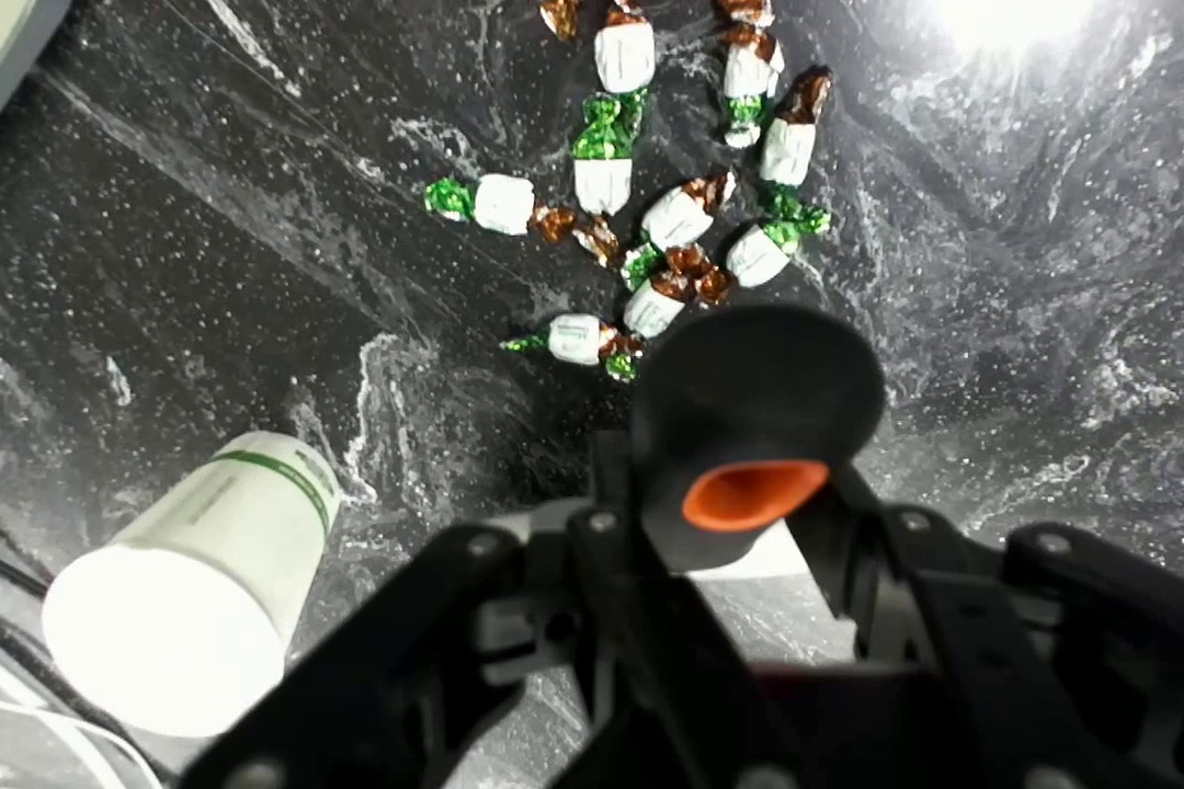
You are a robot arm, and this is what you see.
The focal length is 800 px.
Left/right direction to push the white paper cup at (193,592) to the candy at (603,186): right.
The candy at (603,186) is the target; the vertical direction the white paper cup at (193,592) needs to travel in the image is up.
